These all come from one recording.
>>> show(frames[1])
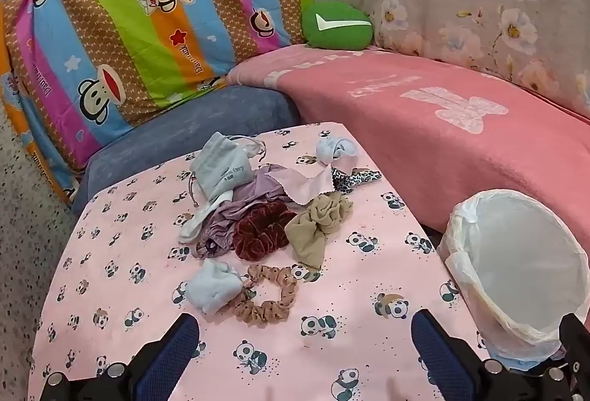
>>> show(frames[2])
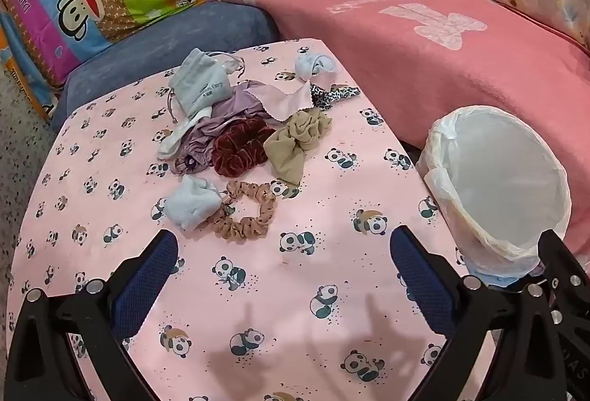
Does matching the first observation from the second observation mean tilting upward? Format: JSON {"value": "yes"}
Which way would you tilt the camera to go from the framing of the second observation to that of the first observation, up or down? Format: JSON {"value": "up"}
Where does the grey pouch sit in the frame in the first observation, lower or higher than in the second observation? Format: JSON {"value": "lower"}
